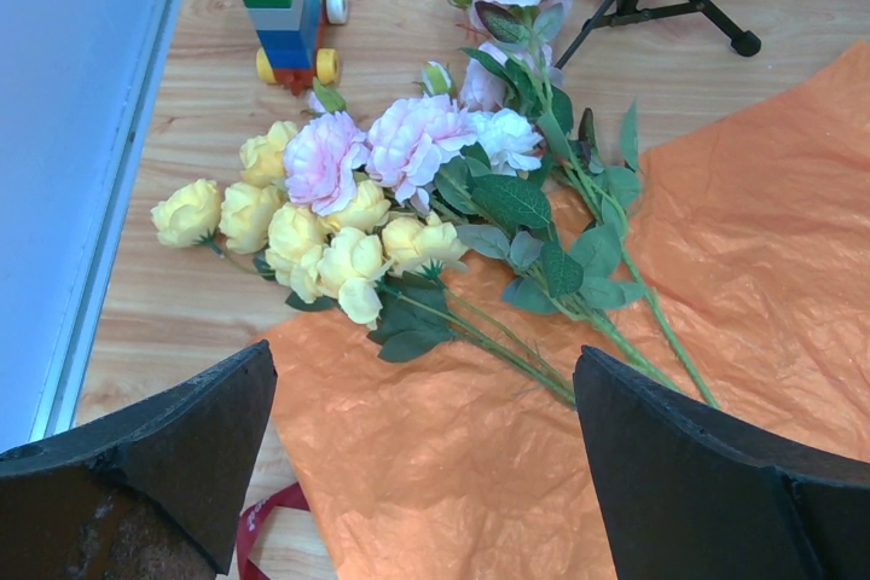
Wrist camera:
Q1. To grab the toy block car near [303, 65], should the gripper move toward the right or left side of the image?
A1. Left

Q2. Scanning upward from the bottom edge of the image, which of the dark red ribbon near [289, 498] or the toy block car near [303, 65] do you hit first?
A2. The dark red ribbon

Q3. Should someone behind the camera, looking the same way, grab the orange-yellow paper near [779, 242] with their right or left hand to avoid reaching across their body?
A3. Right

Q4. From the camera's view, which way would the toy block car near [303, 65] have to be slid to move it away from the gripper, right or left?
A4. Left

